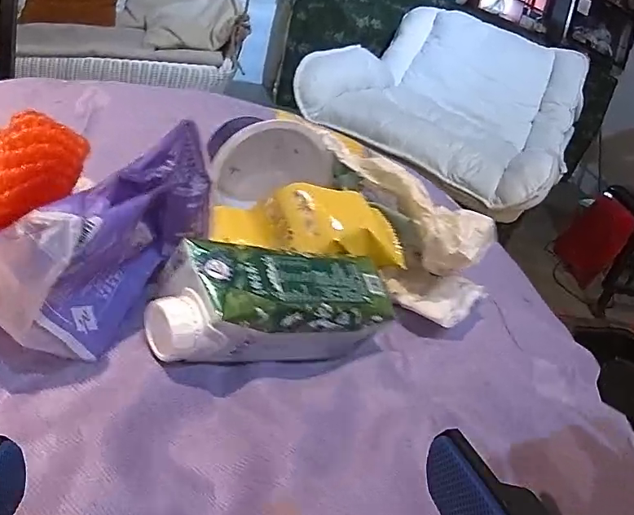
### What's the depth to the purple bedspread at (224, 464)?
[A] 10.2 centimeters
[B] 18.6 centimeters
B

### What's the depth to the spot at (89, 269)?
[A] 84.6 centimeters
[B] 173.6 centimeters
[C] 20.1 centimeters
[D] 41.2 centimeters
C

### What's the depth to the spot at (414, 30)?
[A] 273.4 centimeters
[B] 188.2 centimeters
B

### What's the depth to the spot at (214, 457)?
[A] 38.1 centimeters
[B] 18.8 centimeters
B

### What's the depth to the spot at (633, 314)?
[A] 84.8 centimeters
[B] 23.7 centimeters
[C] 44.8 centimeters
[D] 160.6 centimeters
D

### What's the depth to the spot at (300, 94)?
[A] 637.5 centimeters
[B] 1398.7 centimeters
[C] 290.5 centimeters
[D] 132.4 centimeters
D

